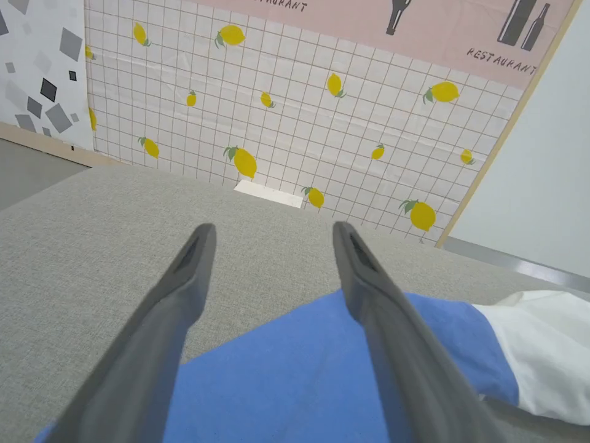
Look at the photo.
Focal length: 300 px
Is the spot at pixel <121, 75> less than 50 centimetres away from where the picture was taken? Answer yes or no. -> no
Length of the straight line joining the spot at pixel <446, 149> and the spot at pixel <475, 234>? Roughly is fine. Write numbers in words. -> forty-seven centimetres
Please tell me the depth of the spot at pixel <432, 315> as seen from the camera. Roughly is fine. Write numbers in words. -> twenty-nine centimetres
